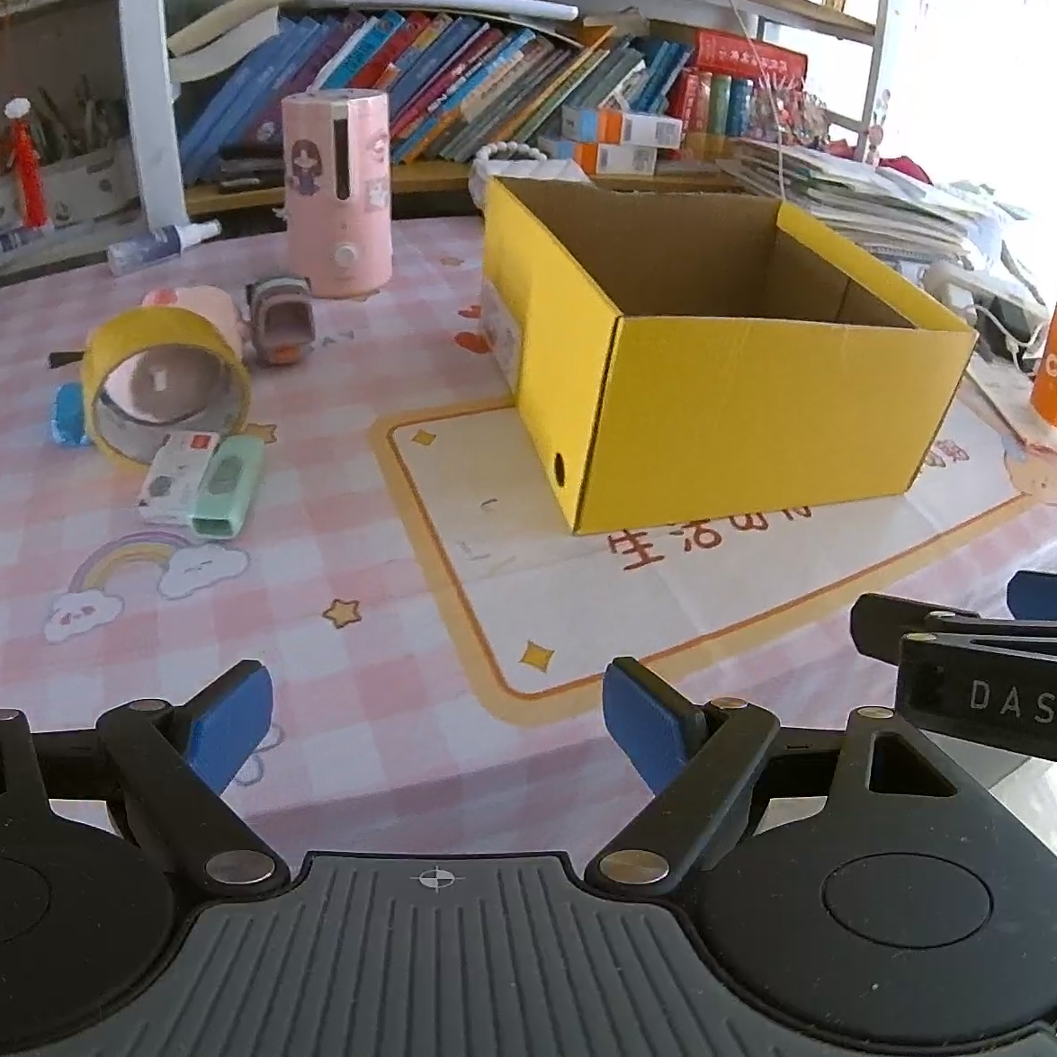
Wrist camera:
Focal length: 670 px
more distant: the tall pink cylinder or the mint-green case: the tall pink cylinder
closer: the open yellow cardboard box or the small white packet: the open yellow cardboard box
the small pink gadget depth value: 40.9 cm
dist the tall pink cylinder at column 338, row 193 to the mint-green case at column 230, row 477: 26.1 cm
